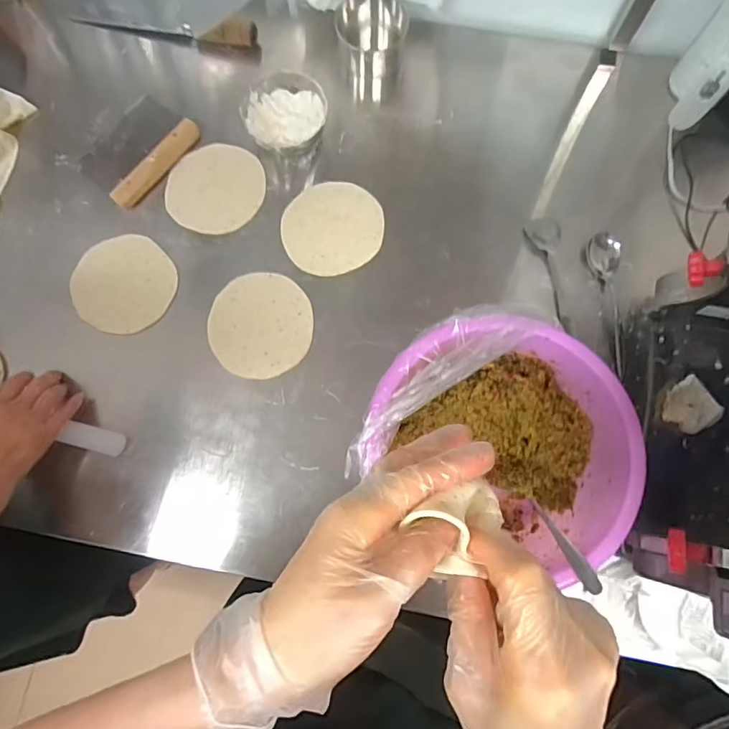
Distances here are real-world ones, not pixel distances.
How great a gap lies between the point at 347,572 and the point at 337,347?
1.387 feet

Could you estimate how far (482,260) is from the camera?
2.131 ft

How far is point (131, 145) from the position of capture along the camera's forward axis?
69.9cm

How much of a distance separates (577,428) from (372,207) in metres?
0.376

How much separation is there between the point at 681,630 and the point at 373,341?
0.463m

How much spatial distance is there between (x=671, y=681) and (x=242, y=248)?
2.764 feet

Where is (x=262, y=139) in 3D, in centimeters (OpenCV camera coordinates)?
(-13.2, -29.1, 64.5)

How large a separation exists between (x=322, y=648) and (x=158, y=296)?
540 millimetres

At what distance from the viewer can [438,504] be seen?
245 millimetres

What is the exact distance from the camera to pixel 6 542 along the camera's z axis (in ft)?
2.076

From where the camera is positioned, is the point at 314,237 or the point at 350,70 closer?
the point at 314,237

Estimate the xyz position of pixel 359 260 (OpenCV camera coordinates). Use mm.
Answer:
(-6, -136, 653)

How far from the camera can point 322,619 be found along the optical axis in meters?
0.211

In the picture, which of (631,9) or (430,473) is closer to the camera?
(430,473)

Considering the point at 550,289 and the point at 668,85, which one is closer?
the point at 550,289

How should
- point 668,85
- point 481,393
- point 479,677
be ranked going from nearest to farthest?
point 479,677, point 481,393, point 668,85

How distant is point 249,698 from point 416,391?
329 mm

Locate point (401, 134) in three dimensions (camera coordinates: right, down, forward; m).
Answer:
(0.066, -0.413, 0.893)

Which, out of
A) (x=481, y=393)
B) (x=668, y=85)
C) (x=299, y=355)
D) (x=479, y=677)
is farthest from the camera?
(x=668, y=85)

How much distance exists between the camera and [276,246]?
0.655 metres

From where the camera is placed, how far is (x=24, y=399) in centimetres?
55.8

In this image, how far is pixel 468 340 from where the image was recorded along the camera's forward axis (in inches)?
20.21

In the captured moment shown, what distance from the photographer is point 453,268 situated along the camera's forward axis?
2.124 ft
